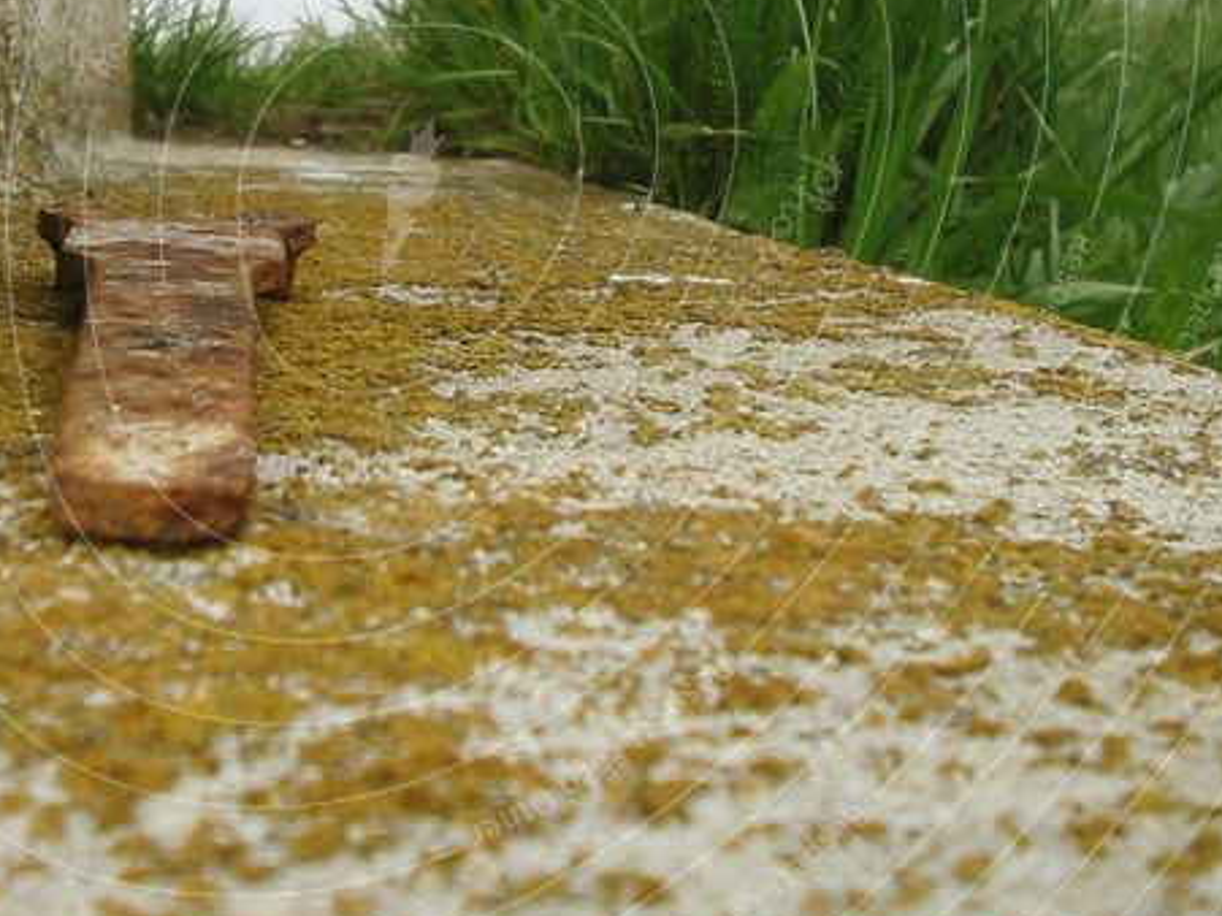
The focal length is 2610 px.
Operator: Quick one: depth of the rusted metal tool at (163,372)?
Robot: roughly 17.7 in
